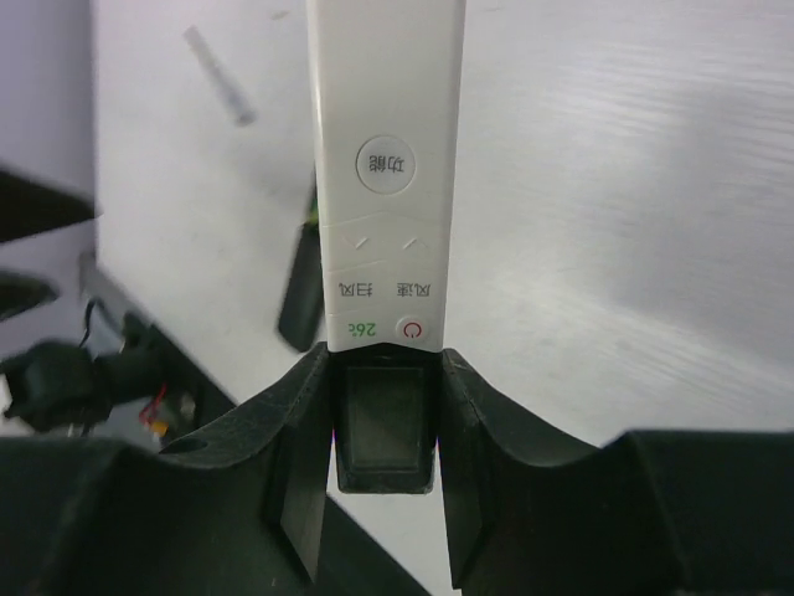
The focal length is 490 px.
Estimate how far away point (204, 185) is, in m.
0.467
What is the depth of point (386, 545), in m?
0.357
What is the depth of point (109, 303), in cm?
68.4
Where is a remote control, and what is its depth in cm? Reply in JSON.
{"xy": [385, 55], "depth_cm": 9.6}
